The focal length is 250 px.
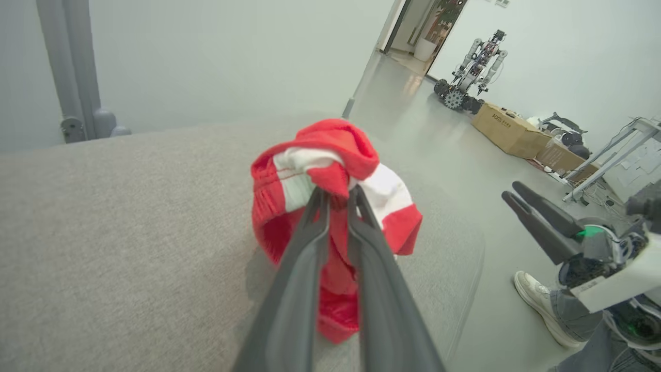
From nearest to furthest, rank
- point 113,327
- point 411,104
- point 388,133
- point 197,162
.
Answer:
1. point 113,327
2. point 197,162
3. point 388,133
4. point 411,104

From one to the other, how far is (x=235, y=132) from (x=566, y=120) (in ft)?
12.119

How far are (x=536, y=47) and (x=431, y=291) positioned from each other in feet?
11.685

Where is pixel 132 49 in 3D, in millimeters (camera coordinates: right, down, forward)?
(-393, -257, 485)

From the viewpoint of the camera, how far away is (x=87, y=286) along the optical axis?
17.8 centimetres

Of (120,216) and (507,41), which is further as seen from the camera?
(507,41)

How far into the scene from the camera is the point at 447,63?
324.8 cm

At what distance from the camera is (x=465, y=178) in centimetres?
155.9

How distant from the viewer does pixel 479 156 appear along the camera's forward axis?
197.1 centimetres

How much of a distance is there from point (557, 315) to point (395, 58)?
3.944m

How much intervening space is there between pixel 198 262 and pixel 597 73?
12.647ft

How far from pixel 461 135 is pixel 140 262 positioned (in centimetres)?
244.9

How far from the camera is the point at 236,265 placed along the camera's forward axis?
238mm

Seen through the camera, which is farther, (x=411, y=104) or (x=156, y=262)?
(x=411, y=104)

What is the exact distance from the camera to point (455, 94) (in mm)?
2801

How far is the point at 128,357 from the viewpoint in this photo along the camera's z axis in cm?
16.0

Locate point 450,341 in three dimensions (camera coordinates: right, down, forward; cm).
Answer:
(14.3, 19.5, 29.5)

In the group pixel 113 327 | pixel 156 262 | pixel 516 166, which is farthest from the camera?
pixel 516 166

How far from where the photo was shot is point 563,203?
1.824 metres

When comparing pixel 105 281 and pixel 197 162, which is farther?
pixel 197 162

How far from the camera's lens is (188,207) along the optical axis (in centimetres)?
26.3

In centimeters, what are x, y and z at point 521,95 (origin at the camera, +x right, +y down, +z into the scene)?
(223.8, -96.6, 288.8)

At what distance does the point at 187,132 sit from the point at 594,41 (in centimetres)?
380.0
